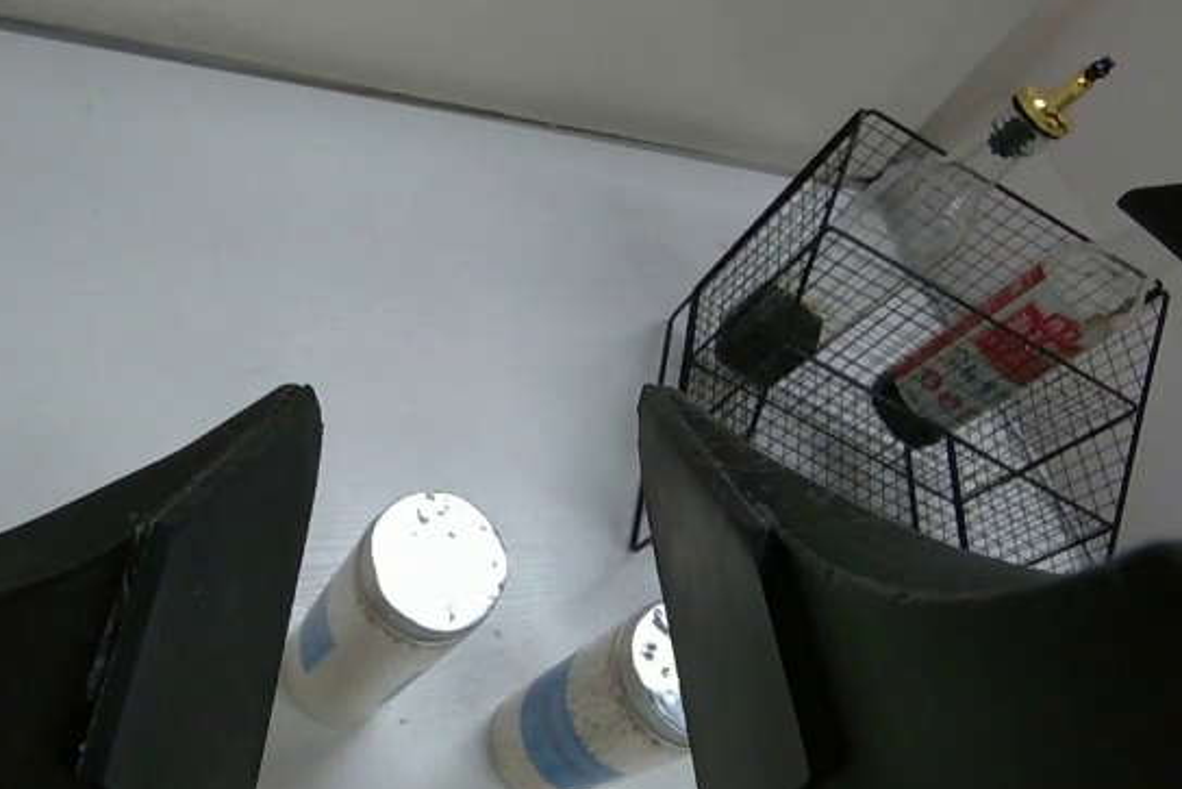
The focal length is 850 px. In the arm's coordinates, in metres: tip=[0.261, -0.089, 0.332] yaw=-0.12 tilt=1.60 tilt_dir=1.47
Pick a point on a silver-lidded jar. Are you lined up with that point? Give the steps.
Silver-lidded jar: at (424, 577)
Spot straight below the gripper: (208, 781)
Offset right in the picture: about 0.050 m
Offset up in the picture: about 0.047 m
Picture right, in the arm's axes = (cos(yaw), sin(yaw)) = (cos(-0.12), sin(-0.12)) = (0.993, -0.120)
Picture up, in the arm's axes = (-sin(yaw), cos(yaw)) = (0.120, 0.993)
Move = offset right * picture right + offset up * picture up = 0.050 * (0.993, -0.120) + 0.047 * (0.120, 0.993) = (0.055, 0.041) m
Target = tip + move = (0.261, -0.089) + (0.055, 0.041) = (0.316, -0.048) m
Length of the move = sqrt(0.055^2 + 0.041^2) = 0.069 m
Lined up (within 0.02 m)? 0.069 >= 0.02, so no
